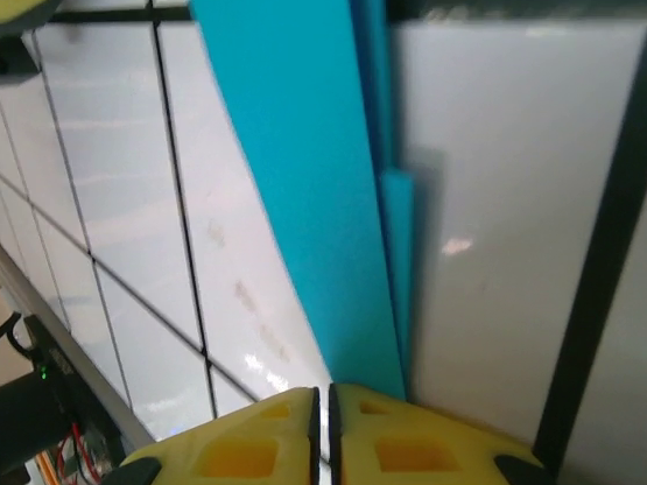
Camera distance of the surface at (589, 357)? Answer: 57 millimetres
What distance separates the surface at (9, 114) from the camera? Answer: 241 millimetres
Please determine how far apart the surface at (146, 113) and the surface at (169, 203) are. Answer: 25 millimetres
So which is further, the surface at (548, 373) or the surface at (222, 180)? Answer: the surface at (222, 180)
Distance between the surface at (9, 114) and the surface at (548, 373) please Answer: 281 millimetres
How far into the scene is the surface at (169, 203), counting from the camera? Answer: 131 millimetres
